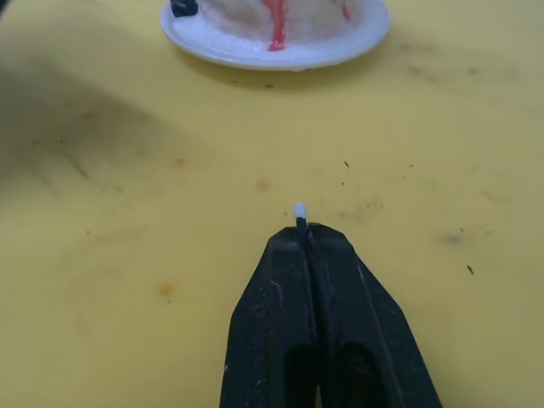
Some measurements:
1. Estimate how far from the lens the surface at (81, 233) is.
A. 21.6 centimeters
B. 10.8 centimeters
B
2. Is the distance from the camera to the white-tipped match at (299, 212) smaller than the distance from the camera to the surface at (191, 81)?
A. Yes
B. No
A
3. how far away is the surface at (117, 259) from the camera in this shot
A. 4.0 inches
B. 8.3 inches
A
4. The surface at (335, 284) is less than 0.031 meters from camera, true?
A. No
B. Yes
A
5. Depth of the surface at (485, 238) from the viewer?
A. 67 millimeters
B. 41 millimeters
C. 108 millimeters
C
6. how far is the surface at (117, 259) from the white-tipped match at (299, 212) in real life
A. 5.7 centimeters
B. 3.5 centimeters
A
